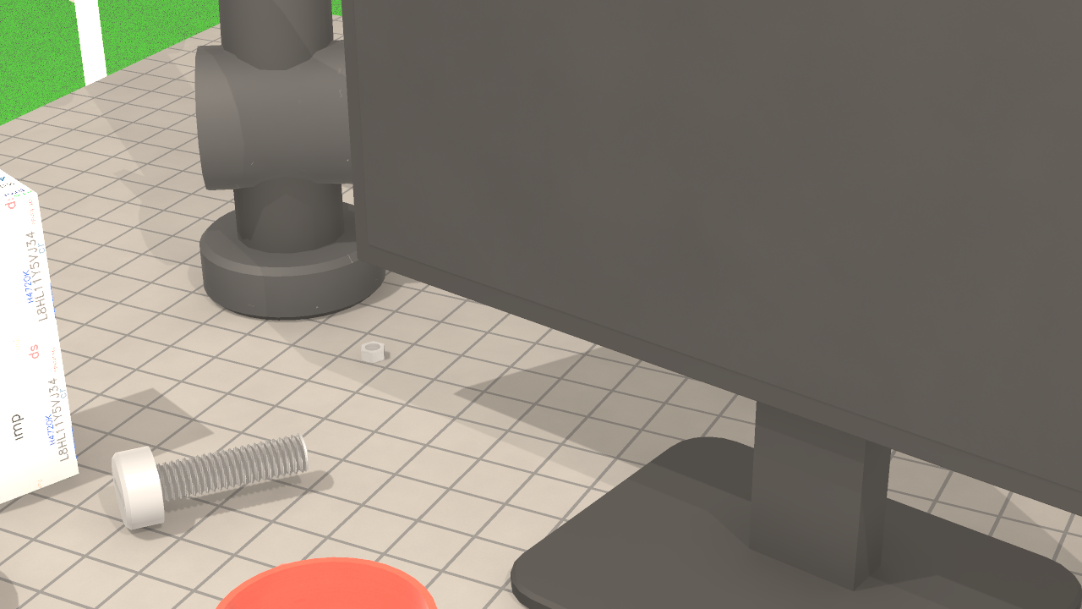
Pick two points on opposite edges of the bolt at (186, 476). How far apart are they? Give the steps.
Real size ≈ 9.5 cm
Edges: (116, 492), (307, 451)
Size in pixels = √((307 − 116)² + (492 − 451)²) = 195 px
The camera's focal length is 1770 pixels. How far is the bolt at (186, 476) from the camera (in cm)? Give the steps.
Depth = focal length × real size ÷ size in pixels = 1770 × 9.5 ÷ 195 = 86.2 cm
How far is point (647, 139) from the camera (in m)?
0.759
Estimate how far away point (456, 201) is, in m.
0.847
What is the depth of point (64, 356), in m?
1.019
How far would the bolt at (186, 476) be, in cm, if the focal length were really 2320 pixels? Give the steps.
Depth = focal length × real size ÷ size in pixels = 2320 × 9.5 ÷ 195 = 113.0 cm
